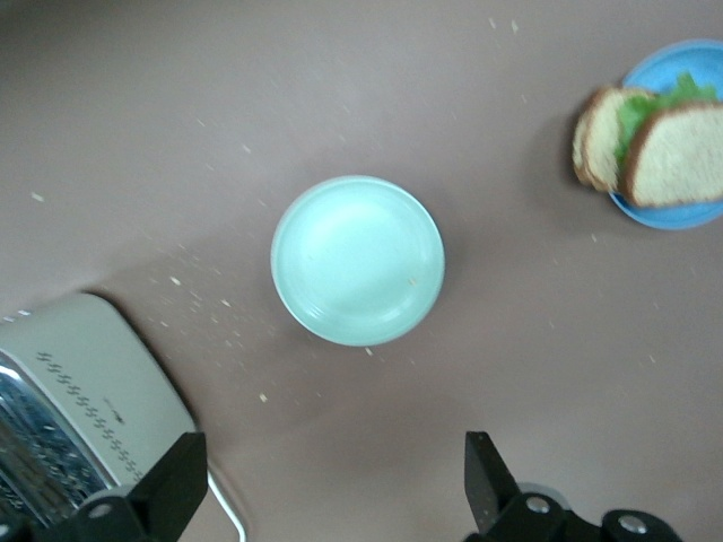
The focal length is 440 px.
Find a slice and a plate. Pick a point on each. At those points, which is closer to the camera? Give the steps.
Slice: at (673, 163), depth ≈ 45.1 cm
Plate: at (357, 251), depth ≈ 52.1 cm
Depths: 45.1 < 52.1
Closer: slice
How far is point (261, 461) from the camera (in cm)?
59.1
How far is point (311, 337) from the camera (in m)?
0.551
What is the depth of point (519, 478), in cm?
61.2
